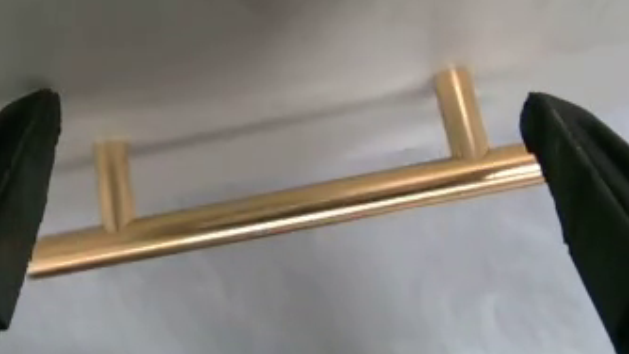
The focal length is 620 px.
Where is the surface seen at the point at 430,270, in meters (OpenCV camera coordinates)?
(0.106, 0.086, 0.604)

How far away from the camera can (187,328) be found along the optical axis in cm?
59.8

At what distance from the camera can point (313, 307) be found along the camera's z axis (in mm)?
600

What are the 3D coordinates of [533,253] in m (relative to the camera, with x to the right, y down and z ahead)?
(0.201, 0.069, 0.604)

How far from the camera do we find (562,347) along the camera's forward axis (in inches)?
23.40

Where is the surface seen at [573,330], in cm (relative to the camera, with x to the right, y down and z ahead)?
(23.1, 13.7, 59.6)

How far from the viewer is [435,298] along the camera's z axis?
1.973 ft

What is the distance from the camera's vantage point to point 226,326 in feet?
1.958

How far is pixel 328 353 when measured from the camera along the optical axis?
0.596 metres

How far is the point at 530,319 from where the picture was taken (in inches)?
23.54

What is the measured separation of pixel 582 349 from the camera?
59.4cm

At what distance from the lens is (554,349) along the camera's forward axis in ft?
1.949
